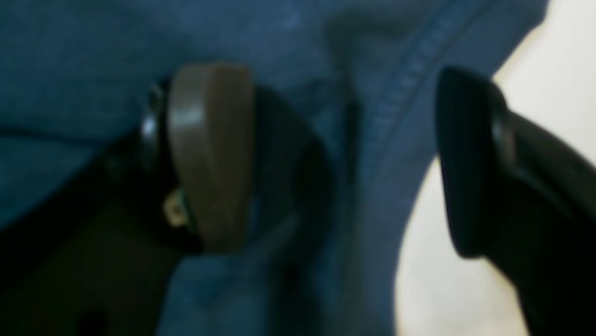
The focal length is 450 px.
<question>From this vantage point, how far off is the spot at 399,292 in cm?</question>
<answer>16.2 cm</answer>
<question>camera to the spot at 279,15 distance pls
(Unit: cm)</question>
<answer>11.5 cm</answer>
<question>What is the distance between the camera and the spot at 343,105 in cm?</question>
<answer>12.3 cm</answer>
